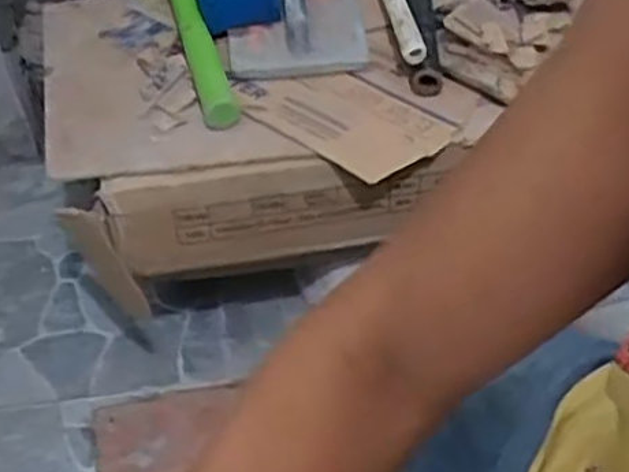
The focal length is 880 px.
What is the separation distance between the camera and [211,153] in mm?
786

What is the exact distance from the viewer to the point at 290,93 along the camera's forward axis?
33.08 inches

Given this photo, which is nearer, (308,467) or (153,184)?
(308,467)

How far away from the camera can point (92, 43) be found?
0.89 meters

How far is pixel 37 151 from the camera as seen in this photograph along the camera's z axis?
1.14 meters

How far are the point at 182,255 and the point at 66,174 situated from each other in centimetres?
13.2

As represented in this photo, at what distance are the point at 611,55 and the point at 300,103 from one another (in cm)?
55.5

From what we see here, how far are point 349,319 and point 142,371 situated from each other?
2.106 ft

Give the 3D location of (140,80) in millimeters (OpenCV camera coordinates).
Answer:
(-170, -152, 851)

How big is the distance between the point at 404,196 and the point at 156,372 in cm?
35.1

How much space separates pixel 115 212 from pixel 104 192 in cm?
2.1

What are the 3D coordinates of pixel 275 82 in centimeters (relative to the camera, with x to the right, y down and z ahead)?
(-3.8, -14.7, 84.5)

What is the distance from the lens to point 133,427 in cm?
90.3

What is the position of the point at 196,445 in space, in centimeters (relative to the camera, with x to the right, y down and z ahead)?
(-12.3, 21.8, 90.6)

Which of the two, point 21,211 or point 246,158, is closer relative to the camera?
point 246,158

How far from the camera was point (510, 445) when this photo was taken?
0.62m

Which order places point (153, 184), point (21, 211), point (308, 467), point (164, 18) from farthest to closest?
point (21, 211)
point (164, 18)
point (153, 184)
point (308, 467)

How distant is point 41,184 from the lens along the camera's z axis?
1.12 m

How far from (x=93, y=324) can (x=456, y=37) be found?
1.670 feet

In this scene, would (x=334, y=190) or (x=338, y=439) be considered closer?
(x=338, y=439)

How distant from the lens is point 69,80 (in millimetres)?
841

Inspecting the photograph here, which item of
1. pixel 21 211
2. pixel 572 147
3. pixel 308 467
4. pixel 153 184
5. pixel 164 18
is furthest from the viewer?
pixel 21 211

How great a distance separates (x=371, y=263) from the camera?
1.257 feet
